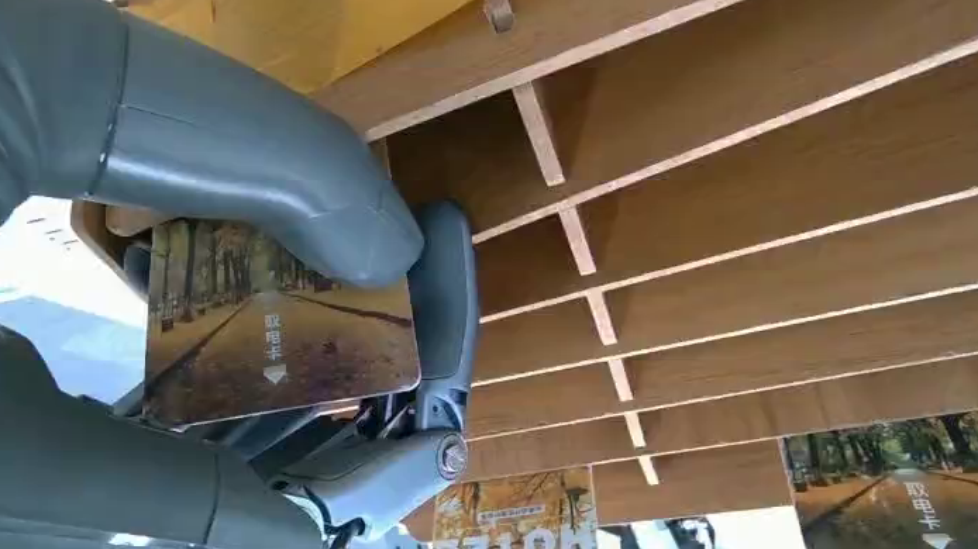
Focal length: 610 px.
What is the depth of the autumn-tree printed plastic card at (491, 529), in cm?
20.6
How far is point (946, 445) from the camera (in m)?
0.164
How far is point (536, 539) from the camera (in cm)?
19.1
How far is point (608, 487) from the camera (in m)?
0.224
